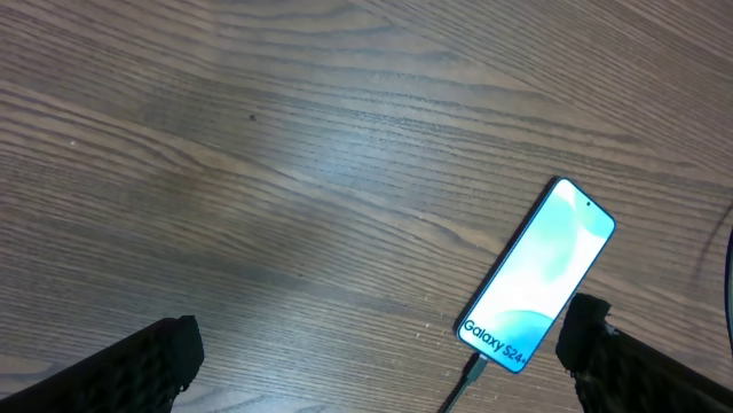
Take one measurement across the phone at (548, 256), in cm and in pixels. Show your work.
Real span ~ 15.5 cm
Opposite edges: (484, 353), (589, 196)
Apparent span = sqrt((589 - 484)**2 + (353 - 196)**2) = 189 px
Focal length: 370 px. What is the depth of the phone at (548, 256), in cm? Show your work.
Depth = focal length * real span / apparent span = 370 * 15.5 / 189 = 30.3 cm
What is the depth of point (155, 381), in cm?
8.0
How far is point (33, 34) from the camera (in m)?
0.212
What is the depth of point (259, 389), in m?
0.269
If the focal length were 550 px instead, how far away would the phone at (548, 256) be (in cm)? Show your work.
Depth = focal length * real span / apparent span = 550 * 15.5 / 189 = 45.1 cm
